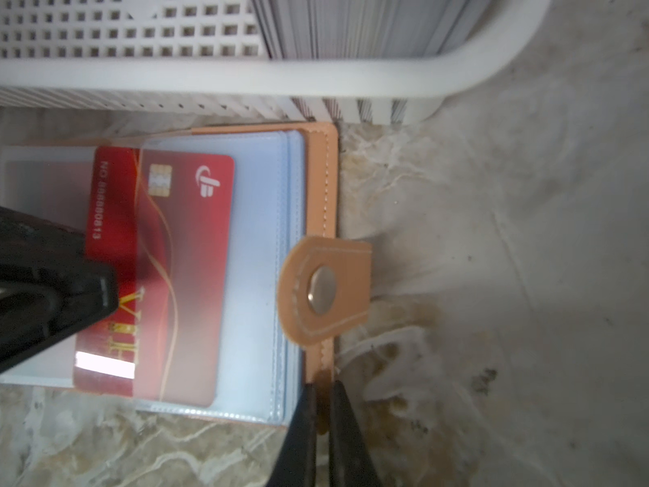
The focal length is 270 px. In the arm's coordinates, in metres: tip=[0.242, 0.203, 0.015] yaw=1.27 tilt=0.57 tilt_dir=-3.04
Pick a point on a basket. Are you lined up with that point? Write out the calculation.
Basket: at (193, 73)
Spot straight below the gripper: (327, 394)
Gap right in the image ≈ -0.023 m
Gap up in the image ≈ 0.086 m
Image right, in the arm's axes = (cos(yaw), sin(yaw)) = (cos(1.27), sin(1.27)) = (0.296, 0.955)
Image up, in the arm's axes = (-sin(yaw), cos(yaw)) = (-0.955, 0.296)
Move = gap right × image right + gap up × image up = -0.023 × (0.296, 0.955) + 0.086 × (-0.955, 0.296) = (-0.089, 0.003) m
Goal = tip + move = (0.242, 0.203) + (-0.089, 0.003) = (0.153, 0.206) m
Distance to move = √((-0.089)² + 0.003²) = 0.089 m
Lined up (within 0.02 m)? 0.089 ≥ 0.02, so no
